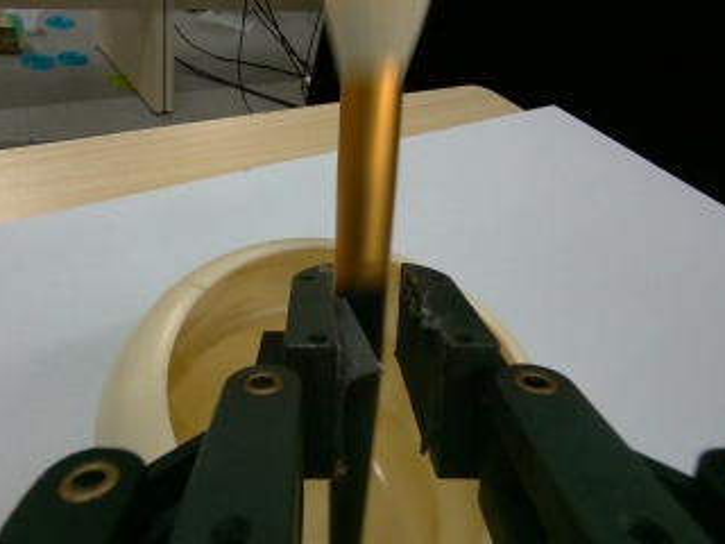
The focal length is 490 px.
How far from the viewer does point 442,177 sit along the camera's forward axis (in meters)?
0.387

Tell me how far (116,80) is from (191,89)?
265 mm

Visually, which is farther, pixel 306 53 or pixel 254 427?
pixel 306 53

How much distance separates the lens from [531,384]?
7.3 cm

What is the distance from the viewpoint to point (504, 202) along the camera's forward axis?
0.385 metres

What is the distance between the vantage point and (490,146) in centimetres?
45.1

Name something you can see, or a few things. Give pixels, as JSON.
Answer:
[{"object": "standing brush", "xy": [368, 193]}]

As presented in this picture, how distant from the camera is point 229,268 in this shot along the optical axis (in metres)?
0.118

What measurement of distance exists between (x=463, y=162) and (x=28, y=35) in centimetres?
208.0

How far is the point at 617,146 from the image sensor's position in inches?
20.44

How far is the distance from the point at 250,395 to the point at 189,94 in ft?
6.321

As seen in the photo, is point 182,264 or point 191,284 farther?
point 182,264

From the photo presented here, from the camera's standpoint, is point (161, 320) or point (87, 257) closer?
point (161, 320)

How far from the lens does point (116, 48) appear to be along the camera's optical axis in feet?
5.660

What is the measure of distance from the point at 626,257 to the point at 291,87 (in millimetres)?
1847

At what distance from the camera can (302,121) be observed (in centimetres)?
44.2

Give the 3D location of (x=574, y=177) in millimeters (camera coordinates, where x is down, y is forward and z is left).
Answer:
(-83, 447, -186)

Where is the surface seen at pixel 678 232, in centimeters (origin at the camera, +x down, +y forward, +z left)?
(-3.3, 42.3, -26.0)
